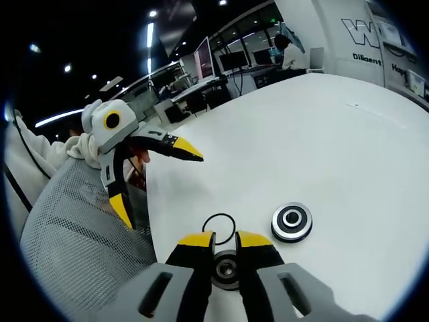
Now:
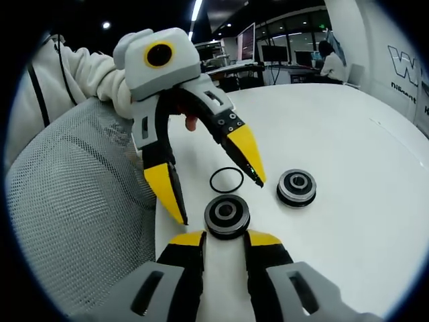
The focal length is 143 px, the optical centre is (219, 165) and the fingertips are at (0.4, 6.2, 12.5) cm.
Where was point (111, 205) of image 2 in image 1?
[119, 278]
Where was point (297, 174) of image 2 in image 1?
[290, 209]
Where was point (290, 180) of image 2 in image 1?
[283, 218]
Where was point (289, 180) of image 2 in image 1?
[283, 219]
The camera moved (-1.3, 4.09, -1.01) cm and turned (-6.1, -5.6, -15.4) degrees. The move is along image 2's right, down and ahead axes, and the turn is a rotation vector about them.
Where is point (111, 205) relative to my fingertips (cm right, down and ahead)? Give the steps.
In image 1: (119, 278)
Lens distortion: too large to triangulate
Depth by eye ~ 14.2 cm
Right of the camera ~ -14.3 cm
Down from the camera ~ 5.3 cm
Offset = (right, down, depth) - fingertips = (-14.3, 5.3, 14.2) - (0.4, 6.2, 12.5) = (-14.7, -0.9, 1.7) cm
Is that point where the fingertips would close? no
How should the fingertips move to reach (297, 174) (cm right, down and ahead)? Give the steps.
In image 1: (290, 209)
Lens distortion: too large to triangulate
Depth by eye ~ 13.8 cm
Right of the camera ~ 8.4 cm
Down from the camera ~ 1.0 cm
Offset = (right, down, depth) - fingertips = (8.4, 1.0, 13.8) - (0.4, 6.2, 12.5) = (8.0, -5.2, 1.3) cm
Is that point where the fingertips would close? no
